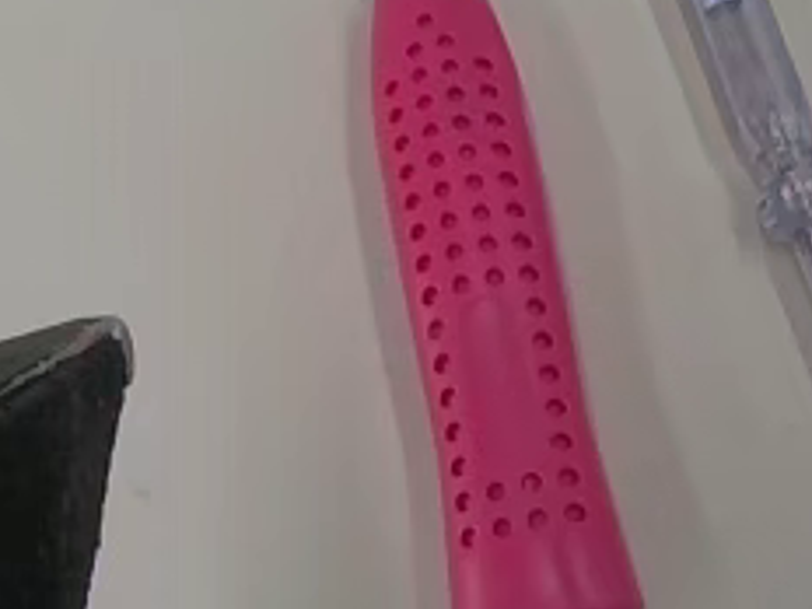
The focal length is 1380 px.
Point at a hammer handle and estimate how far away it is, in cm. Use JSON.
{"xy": [544, 586], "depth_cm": 17.2}
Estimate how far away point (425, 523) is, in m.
0.19
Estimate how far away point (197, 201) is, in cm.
20.9
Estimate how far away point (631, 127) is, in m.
0.21
